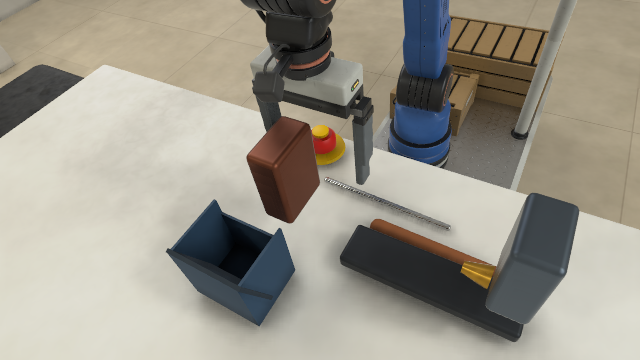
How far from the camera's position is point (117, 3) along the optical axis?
3.234 meters

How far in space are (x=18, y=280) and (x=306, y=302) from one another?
1.648ft

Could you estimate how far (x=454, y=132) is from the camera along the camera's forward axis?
1.482 metres

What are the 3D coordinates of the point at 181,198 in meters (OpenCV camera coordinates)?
(-0.264, 0.035, 0.761)

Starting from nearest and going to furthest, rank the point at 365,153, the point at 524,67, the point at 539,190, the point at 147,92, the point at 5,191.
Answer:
the point at 365,153 → the point at 5,191 → the point at 147,92 → the point at 524,67 → the point at 539,190

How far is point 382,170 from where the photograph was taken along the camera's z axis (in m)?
0.750

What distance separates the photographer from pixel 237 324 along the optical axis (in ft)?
1.934

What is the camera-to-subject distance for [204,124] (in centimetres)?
89.5

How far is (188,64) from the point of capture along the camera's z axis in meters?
2.524

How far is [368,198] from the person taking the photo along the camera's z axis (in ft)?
2.312

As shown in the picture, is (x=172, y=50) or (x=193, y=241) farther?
(x=172, y=50)

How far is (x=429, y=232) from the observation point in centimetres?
65.3

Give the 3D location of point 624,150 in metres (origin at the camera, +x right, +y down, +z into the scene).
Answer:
(1.298, -0.126, 1.701)

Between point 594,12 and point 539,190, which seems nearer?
point 539,190

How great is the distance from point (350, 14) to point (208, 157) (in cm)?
220.6

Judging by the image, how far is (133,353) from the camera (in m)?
0.579

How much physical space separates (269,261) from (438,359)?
25.9 centimetres

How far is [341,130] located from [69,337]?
1534 millimetres

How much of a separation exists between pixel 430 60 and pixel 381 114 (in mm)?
1001

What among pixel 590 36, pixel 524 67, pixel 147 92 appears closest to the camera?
pixel 147 92

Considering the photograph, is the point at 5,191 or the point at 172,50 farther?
the point at 172,50

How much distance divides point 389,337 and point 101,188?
624mm

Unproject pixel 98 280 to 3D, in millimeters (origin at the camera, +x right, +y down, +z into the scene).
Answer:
(-369, 167, 664)
